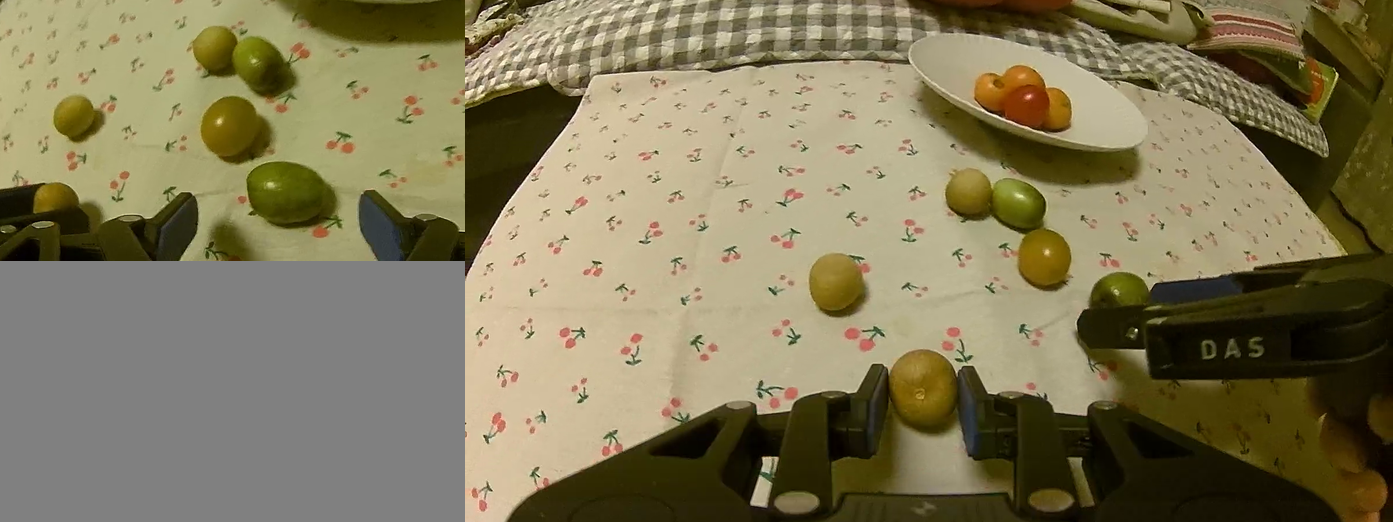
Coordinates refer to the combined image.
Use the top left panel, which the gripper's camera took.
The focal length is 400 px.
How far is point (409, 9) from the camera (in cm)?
25.0
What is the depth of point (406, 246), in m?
0.092
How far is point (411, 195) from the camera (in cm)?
17.0
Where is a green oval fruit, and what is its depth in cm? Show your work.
Position in the image: (286, 192)
Opposite edges: (291, 162), (291, 227)
Apparent size = 227 - 162 = 65 px
Real size ≈ 2.8 cm
Distance from the camera = focal length * real size / apparent size = 400 * 2.8 / 65 = 17.2 cm
